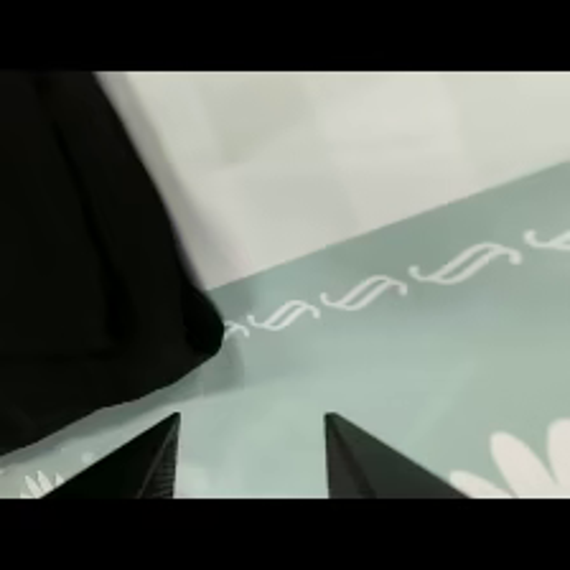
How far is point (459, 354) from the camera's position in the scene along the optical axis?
199 mm

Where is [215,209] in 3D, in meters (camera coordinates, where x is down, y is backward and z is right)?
(-0.044, -0.238, -0.013)

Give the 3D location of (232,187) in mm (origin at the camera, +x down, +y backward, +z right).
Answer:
(-51, -230, -6)

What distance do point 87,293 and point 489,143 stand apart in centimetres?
20.7

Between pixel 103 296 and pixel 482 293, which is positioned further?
pixel 103 296

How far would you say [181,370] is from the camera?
0.926 ft

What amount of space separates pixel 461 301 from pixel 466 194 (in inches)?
1.38

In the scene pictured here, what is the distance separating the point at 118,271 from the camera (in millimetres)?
285

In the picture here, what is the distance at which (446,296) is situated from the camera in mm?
195

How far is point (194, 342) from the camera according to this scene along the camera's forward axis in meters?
0.273

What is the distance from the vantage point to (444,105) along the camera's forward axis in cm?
17.5

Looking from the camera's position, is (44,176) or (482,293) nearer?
(482,293)

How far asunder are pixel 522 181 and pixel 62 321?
0.797 ft

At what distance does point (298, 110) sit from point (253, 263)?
0.062 m

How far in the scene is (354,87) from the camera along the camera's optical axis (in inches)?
7.43

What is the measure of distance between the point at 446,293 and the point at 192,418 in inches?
5.84

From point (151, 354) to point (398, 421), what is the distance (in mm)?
129

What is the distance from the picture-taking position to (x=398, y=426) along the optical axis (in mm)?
223

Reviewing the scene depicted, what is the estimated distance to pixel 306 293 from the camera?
0.748ft

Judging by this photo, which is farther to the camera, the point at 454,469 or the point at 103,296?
the point at 103,296

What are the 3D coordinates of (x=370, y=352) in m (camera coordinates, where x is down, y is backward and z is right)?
(0.013, -0.220, 0.046)
